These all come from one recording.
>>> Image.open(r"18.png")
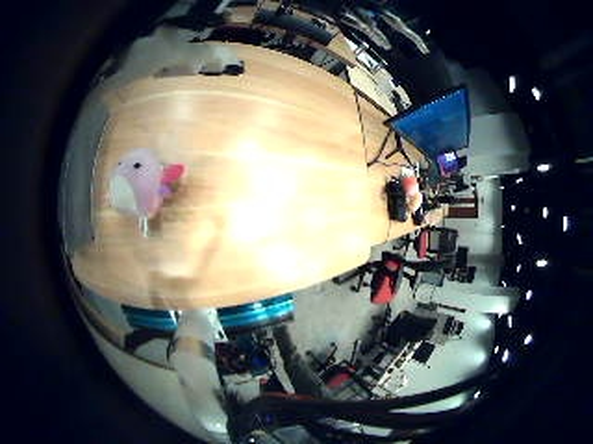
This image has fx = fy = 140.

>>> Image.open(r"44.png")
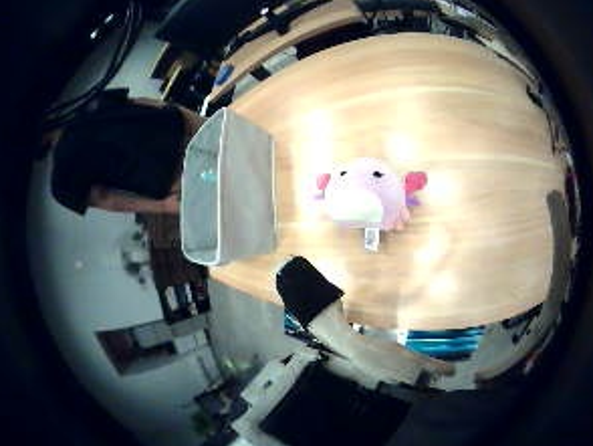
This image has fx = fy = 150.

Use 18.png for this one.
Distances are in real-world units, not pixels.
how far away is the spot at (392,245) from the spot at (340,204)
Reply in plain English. Somewhere around 197.8 centimetres.
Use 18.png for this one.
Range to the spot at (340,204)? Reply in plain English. The spot at (340,204) sits about 39.2 centimetres away.
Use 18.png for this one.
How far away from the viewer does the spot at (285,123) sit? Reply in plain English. Estimated at 31.9 centimetres.
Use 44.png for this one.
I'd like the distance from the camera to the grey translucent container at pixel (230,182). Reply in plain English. Looks like 26.7 centimetres.
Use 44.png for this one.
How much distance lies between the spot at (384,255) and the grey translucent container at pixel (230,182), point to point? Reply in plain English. They're about 31.2 centimetres apart.
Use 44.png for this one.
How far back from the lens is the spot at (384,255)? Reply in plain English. About 24.6 centimetres from the camera.
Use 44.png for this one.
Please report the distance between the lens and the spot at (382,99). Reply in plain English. It's about 22.8 centimetres away.
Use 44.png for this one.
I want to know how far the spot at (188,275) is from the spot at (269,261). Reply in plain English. The distance is about 229.2 centimetres.
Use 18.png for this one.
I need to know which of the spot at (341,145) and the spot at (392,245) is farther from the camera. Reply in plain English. The spot at (392,245) sits farther back.
